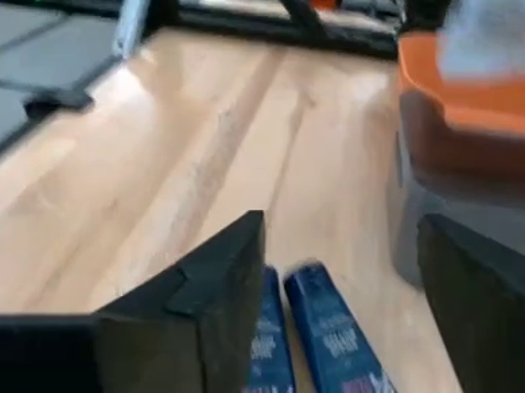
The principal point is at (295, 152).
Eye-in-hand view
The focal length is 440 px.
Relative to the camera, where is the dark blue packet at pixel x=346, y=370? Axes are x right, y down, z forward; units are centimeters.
(2.5, 11.1, 22.1)
